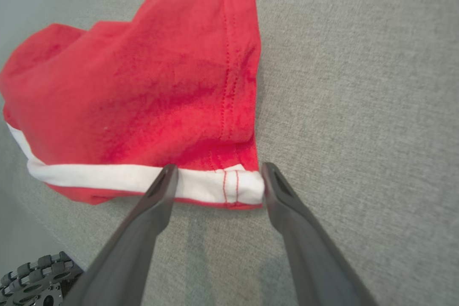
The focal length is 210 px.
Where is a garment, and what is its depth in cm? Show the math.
Location: (143, 94)
Edges: (130, 21), (130, 194)
Span in pixels = 194 − 21 = 173 px
Real span ≈ 8.6 cm
Depth = focal length × real span ÷ span in pixels = 210 × 8.6 ÷ 173 = 10.4 cm
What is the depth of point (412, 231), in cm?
9.2
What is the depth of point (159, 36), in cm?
9.9
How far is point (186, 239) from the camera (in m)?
0.126
